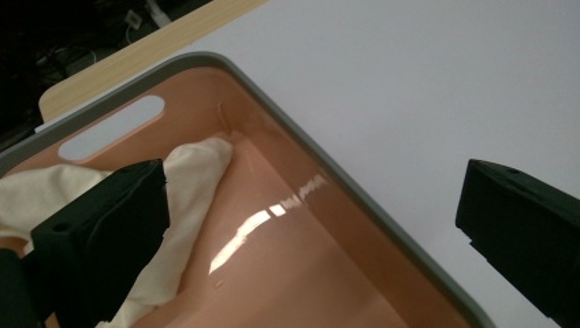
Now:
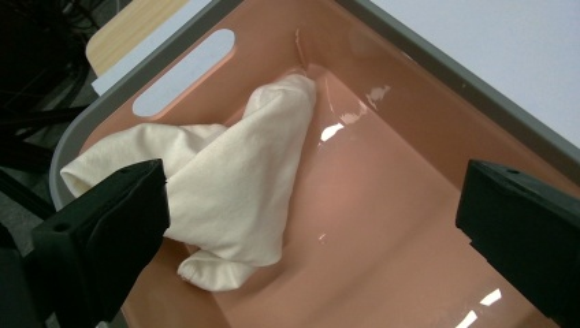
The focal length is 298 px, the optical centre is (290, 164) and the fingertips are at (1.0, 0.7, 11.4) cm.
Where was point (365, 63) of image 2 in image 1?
[273, 135]
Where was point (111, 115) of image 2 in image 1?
[34, 154]
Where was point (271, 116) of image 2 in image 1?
[178, 169]
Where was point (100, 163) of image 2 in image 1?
[7, 193]
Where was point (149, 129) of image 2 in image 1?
[67, 169]
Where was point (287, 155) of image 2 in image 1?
[195, 203]
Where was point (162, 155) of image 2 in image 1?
[74, 193]
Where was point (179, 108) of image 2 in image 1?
[107, 156]
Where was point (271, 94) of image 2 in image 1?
[185, 151]
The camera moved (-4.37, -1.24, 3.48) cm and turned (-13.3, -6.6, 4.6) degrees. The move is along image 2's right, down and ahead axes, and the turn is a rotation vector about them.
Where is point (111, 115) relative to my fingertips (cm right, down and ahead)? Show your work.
In image 1: (34, 154)
Lens distortion: small
With the camera's turn undone = (34, 154) rotated by (13.3, 6.6, -4.6) degrees = (80, 105)
Parallax in x = 80 − 111 = -31 px
Pixels from centre = 80 − 290 = -210 px
Depth = (focal length × move right − pixels from centre × move ahead) ÷ parallax = (298 × (-4.37) − (-210) × 3.48) ÷ (-31) = (-1302.26 − (-730.8)) ÷ (-31) = -571.46 ÷ (-31) = 18.4 cm
Right of the camera = (x − centre x) × depth ÷ focal length = (111 − 290) × 18.4 ÷ 298 = -11.1 cm
Down from the camera = (y − centre y) × depth ÷ focal length = (115 − 164) × 18.4 ÷ 298 = -3.0 cm
From the fingertips = (right, down, depth) − fingertips = (-11.1, -3.0, 18.4) − (1.0, 0.7, 11.4) = (-12.1, -3.7, 7.0) cm
Between the fingers? no
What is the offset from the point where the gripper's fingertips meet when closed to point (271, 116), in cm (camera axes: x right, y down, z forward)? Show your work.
In image 1: (178, 169)
Lens distortion: small
With the camera's turn undone = (178, 169) rotated by (13.3, 6.6, -4.6) degrees = (212, 107)
Parallax in x = 212 − 271 = -59 px
Pixels from centre = 212 − 290 = -78 px
Depth = (focal length × move right − pixels from centre × move ahead) ÷ parallax = (298 × (-4.37) − (-78) × 3.48) ÷ (-59) = (-1302.26 − (-271.44)) ÷ (-59) = -1030.82 ÷ (-59) = 17.5 cm
Right of the camera = (x − centre x) × depth ÷ focal length = (271 − 290) × 17.5 ÷ 298 = -1.1 cm
Down from the camera = (y − centre y) × depth ÷ focal length = (116 − 164) × 17.5 ÷ 298 = -2.8 cm
From the fingertips = (right, down, depth) − fingertips = (-1.1, -2.8, 17.5) − (1.0, 0.7, 11.4) = (-2.1, -3.5, 6.1) cm
Between the fingers? no
